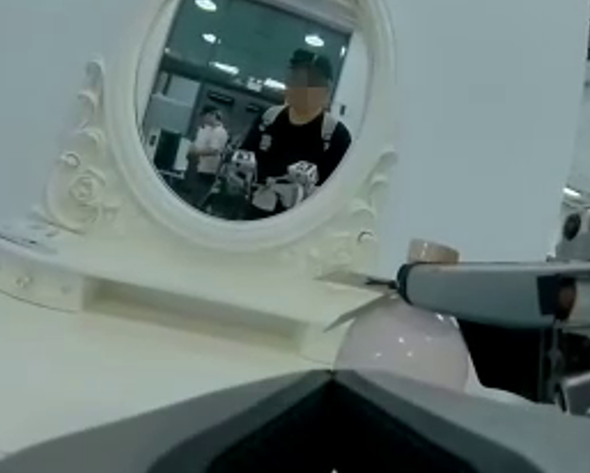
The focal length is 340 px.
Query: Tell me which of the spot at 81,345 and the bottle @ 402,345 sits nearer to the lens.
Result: bottle @ 402,345
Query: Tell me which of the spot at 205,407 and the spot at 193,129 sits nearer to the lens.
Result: spot at 205,407
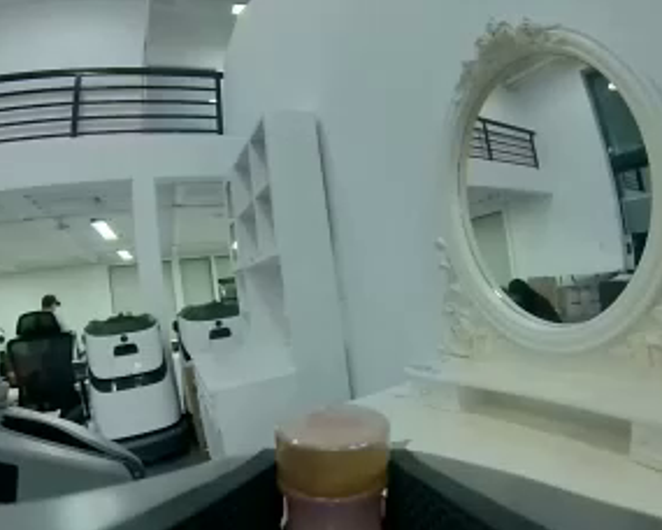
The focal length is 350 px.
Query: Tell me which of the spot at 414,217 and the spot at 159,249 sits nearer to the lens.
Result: spot at 414,217
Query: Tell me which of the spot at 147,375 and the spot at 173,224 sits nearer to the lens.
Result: spot at 147,375
